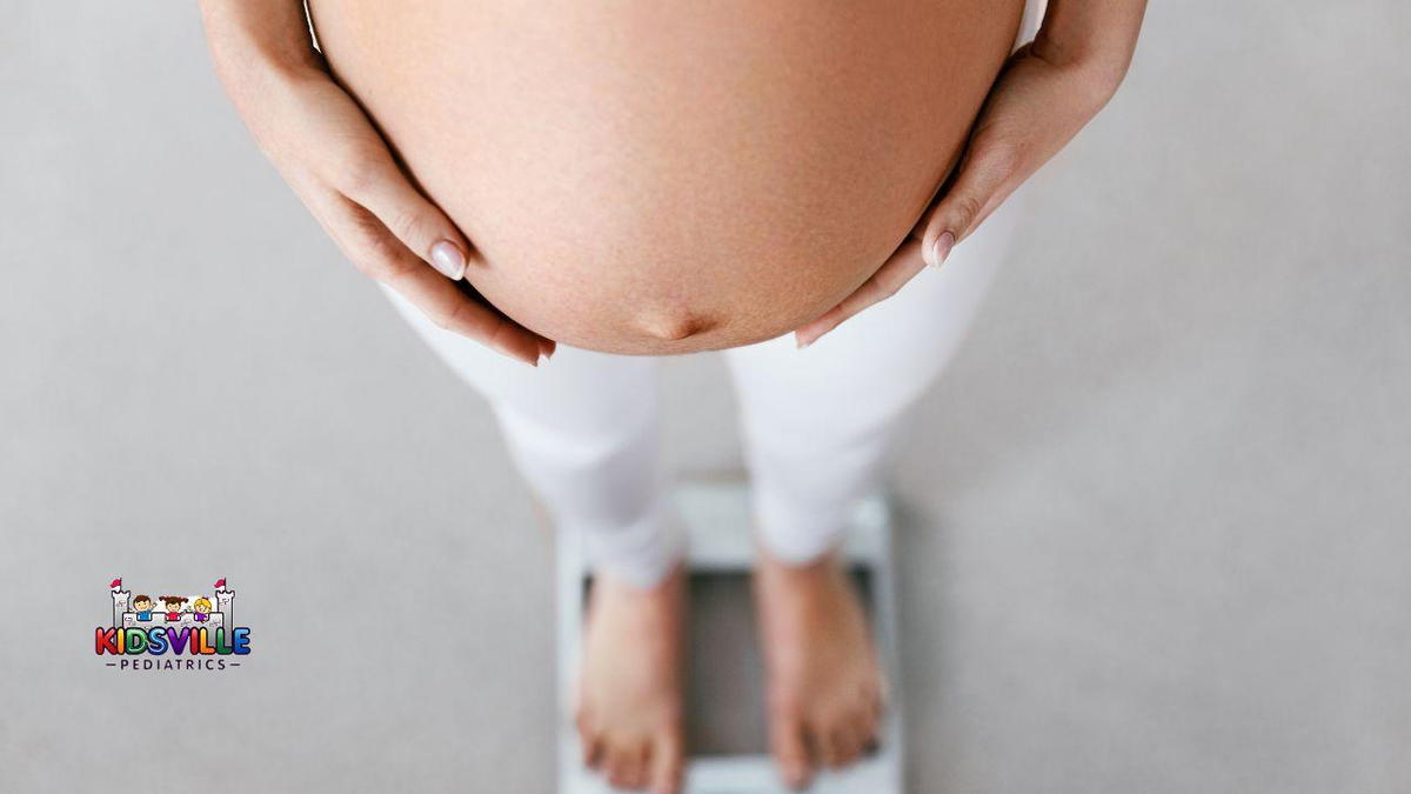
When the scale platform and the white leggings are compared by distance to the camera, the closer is the white leggings.
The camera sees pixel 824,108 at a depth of 0.98 m.
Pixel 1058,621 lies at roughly 1.70 m from the camera.
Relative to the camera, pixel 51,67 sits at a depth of 1.84 m.
